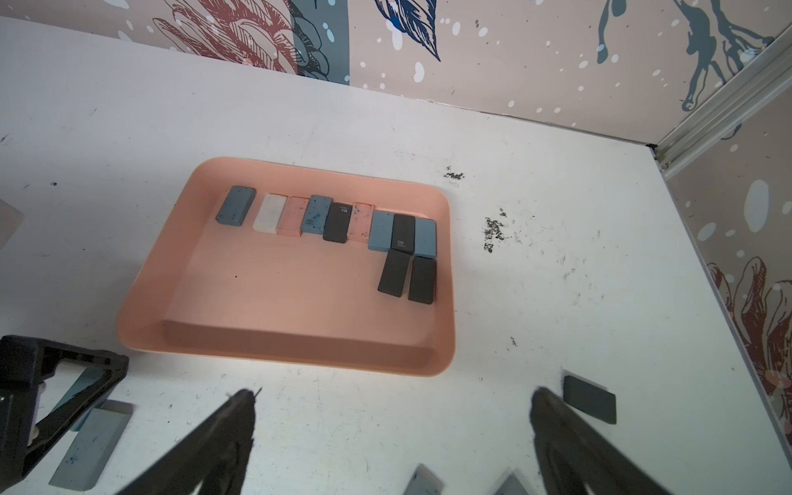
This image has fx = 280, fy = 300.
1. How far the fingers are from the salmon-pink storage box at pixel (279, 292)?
Approximately 0.215 metres.
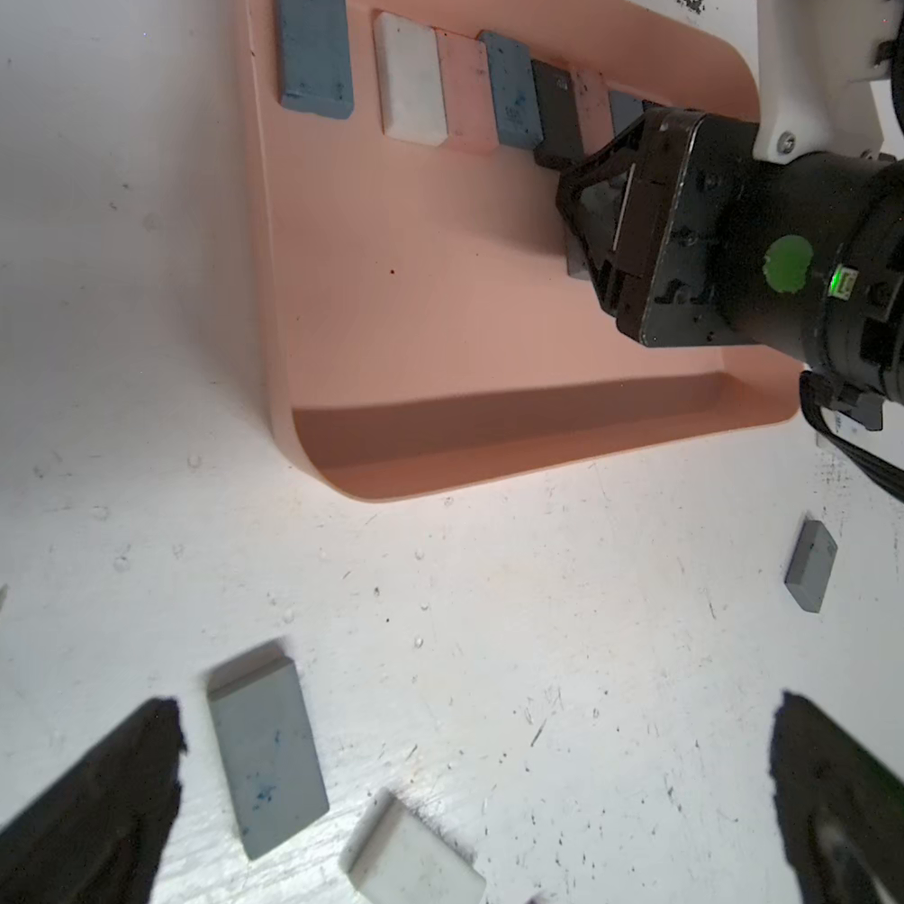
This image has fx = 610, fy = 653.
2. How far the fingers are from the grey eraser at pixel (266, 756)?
Approximately 0.115 metres.
